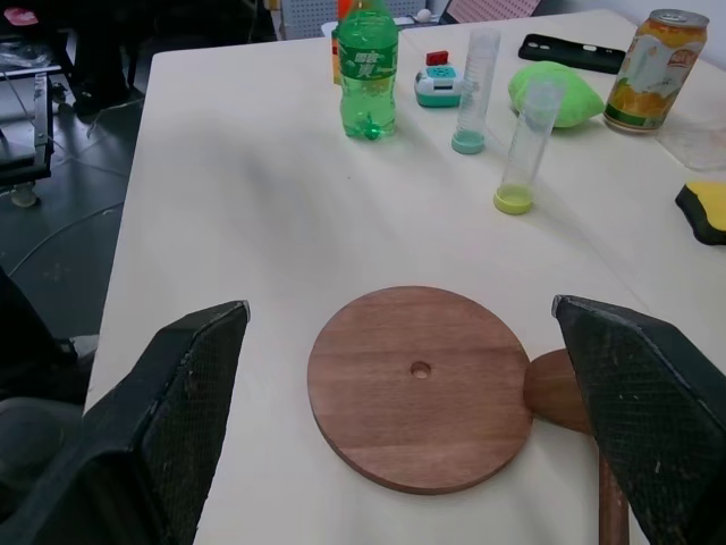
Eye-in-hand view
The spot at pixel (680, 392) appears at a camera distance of 6 centimetres.
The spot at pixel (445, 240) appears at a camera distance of 38 centimetres.
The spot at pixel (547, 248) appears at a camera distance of 38 centimetres.
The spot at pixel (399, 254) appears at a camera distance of 37 centimetres.
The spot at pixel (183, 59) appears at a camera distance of 66 centimetres.
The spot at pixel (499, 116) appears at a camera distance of 54 centimetres.
